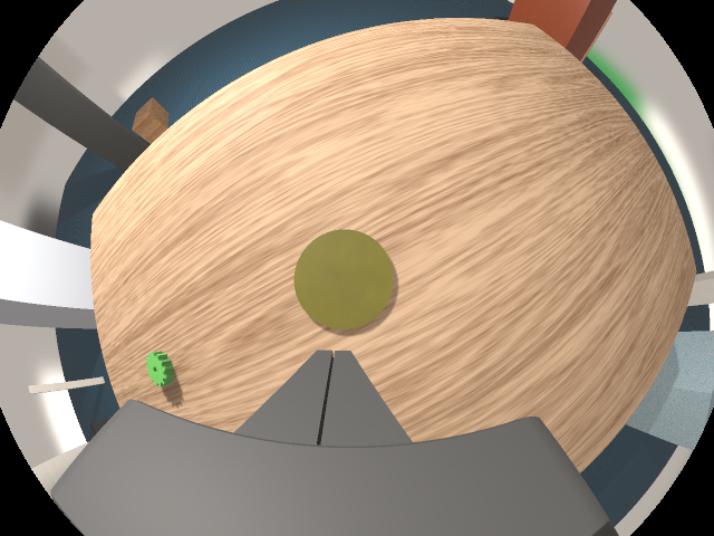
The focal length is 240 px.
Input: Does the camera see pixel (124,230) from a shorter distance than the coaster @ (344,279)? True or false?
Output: false
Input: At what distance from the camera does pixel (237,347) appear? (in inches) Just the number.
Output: 8.9
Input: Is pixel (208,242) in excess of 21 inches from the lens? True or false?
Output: false
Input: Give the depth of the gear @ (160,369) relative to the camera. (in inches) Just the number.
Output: 8.4
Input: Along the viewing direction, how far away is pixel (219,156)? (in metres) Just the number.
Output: 0.271
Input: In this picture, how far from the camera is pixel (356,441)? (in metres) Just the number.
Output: 0.050
